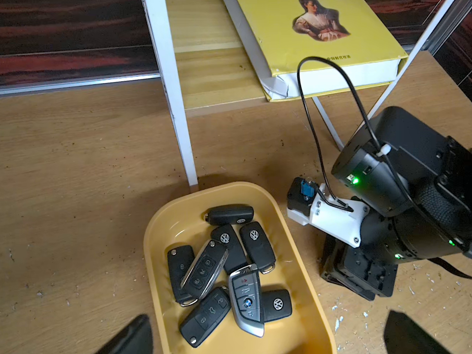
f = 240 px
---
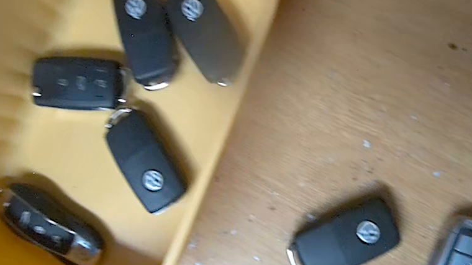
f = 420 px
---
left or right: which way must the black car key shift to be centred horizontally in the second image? right
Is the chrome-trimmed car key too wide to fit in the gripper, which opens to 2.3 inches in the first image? no
